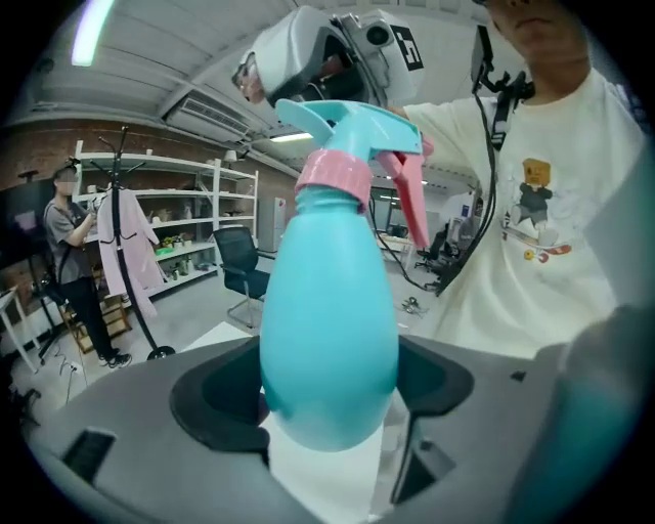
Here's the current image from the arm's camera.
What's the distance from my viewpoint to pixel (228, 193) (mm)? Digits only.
2389
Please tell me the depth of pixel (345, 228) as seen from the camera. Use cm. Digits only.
6.1
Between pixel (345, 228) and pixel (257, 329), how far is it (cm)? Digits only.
176.8
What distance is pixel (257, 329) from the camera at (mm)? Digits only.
1492
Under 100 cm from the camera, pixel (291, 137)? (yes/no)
No.
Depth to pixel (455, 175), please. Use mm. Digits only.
3395
